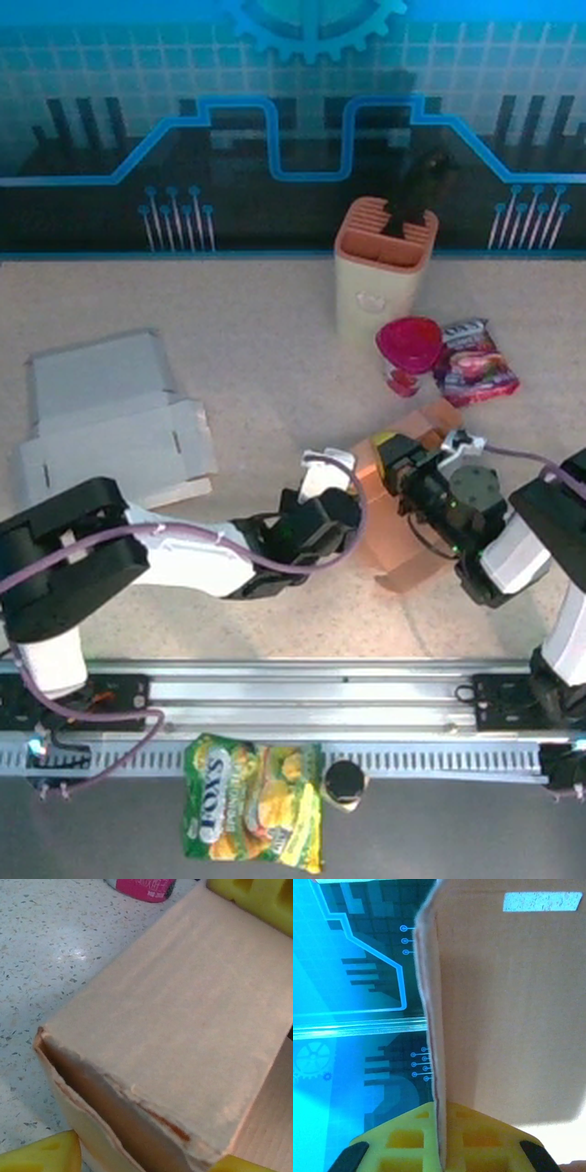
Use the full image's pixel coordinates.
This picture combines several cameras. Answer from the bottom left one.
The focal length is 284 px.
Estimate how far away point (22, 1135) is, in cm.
14.0
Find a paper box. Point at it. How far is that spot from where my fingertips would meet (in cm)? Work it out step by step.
Where the fingertips would meet: pixel (117, 1148), depth ≈ 9.3 cm
Paper box: pixel (186, 1015), depth ≈ 6.0 cm
Ahead = object depth − fingertip depth = 6.0 − 9.3 = -3.3 cm
Right of the fingertips ≈ 1.4 cm
Down from the fingertips ≈ -4.0 cm
Total distance = √(ahead² + right² + down²) = √((-3.3)² + 1.4² + (-4.0)²) = 5.4 cm
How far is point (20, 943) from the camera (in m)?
0.209
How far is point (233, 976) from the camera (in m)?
0.065
